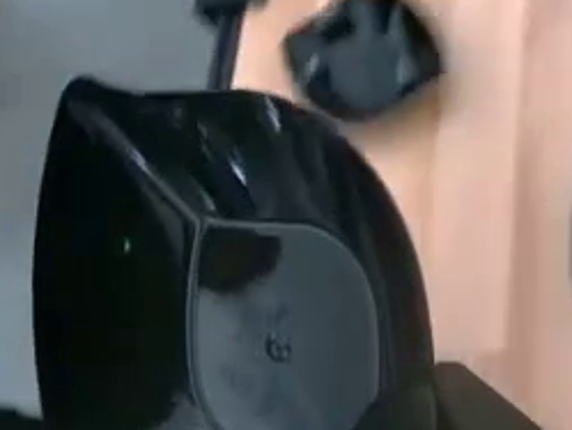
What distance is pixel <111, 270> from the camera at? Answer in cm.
Depth: 14.3 cm.
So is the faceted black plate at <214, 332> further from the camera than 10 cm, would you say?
Yes
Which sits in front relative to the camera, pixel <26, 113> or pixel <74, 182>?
It's pixel <74, 182>.
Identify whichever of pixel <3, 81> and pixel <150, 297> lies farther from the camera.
Pixel <3, 81>, it's more distant.
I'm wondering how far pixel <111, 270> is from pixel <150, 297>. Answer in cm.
Straight line: 1.0 cm.
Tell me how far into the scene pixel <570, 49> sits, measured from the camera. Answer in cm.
39.8 cm from the camera.
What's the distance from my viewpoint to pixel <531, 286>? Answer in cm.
It's about 36.5 cm away.
